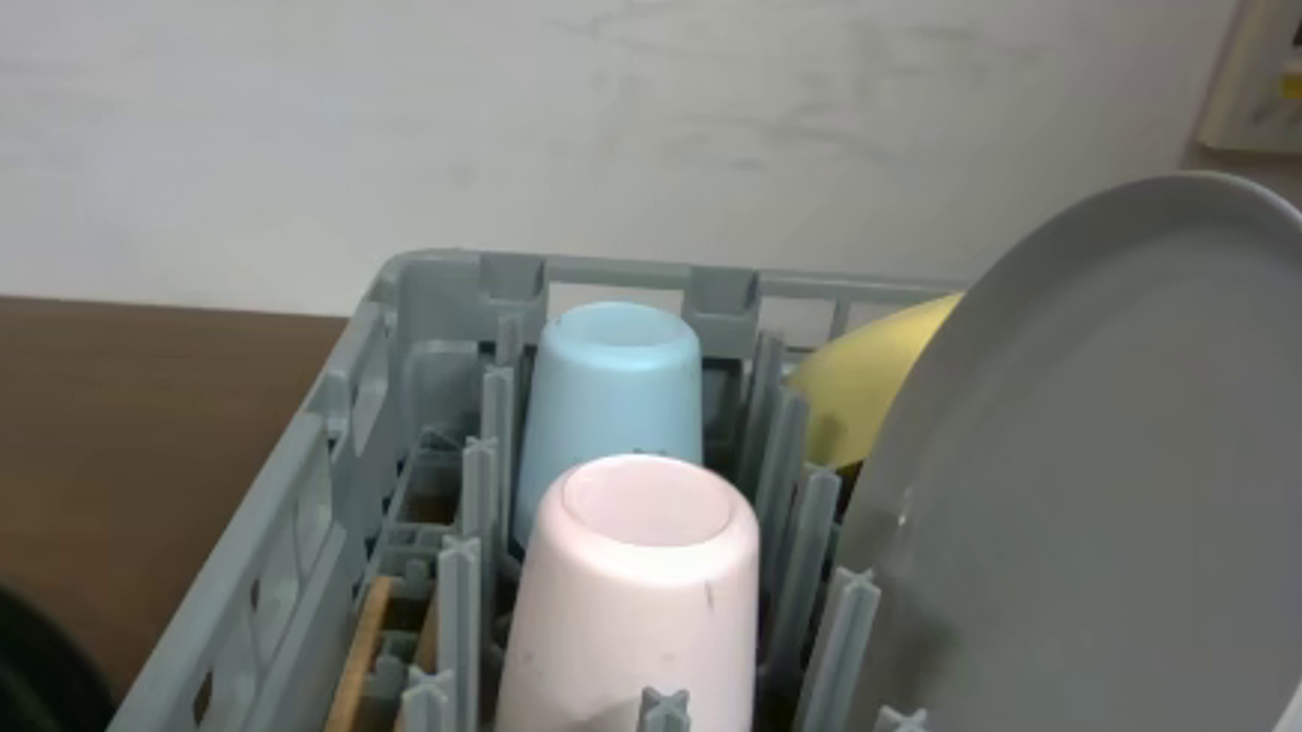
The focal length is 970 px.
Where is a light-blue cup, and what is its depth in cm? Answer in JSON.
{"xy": [619, 357], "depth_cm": 32.6}
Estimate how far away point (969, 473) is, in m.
0.302
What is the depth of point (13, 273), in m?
0.632
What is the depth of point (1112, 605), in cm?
23.4
